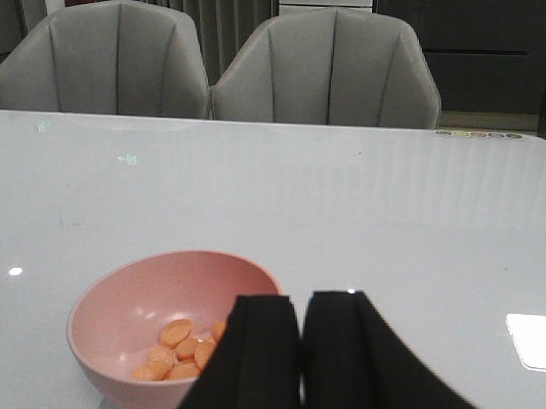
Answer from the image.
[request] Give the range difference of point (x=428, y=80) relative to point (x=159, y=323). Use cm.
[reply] Point (x=428, y=80) is farther by 61.9 centimetres.
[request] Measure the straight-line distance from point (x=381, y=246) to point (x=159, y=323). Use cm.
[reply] Somewhere around 23.6 centimetres.
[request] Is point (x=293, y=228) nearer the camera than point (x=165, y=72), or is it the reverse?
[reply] Point (x=293, y=228) is the nearer one.
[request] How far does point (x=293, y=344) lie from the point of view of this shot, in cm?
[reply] It's about 9.4 centimetres away.
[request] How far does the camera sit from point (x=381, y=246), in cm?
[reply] Its depth is about 50.6 centimetres.
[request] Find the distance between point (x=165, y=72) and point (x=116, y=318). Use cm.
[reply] Looks like 87.6 centimetres.
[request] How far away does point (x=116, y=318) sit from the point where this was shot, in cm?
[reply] 36.1 centimetres or so.
